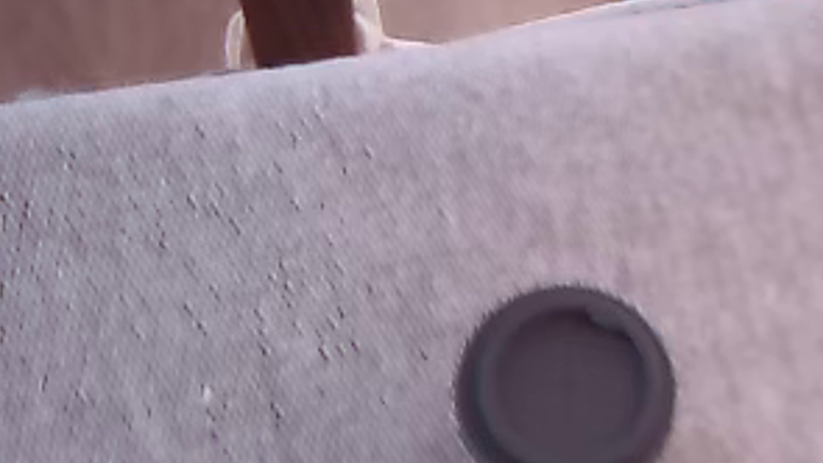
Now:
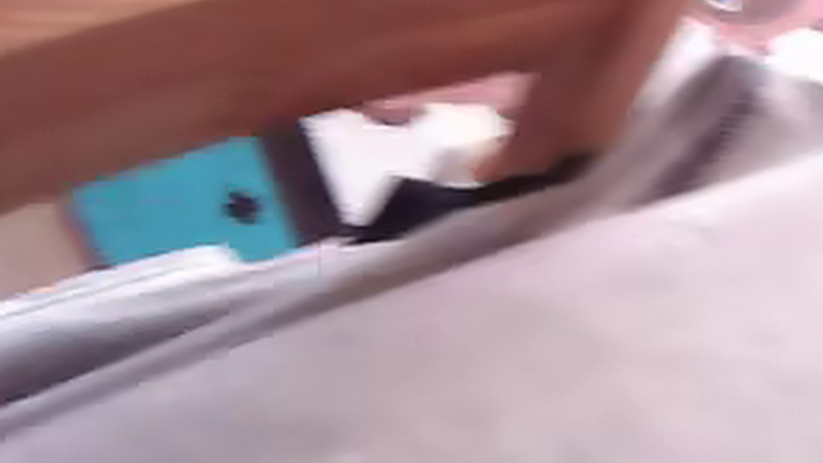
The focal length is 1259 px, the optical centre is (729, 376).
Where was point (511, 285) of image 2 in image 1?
out of view
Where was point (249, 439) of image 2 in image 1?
out of view
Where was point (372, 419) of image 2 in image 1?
out of view
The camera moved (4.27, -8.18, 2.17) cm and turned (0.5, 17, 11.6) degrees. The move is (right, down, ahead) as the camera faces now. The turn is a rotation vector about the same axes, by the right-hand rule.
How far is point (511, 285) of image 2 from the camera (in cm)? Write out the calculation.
Same point in image 1: out of view, so can't triangulate
Estimated depth ≈ 28.7 cm
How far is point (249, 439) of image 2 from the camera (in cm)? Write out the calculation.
Same point in image 1: out of view, so can't triangulate
Estimated depth ≈ 25.1 cm
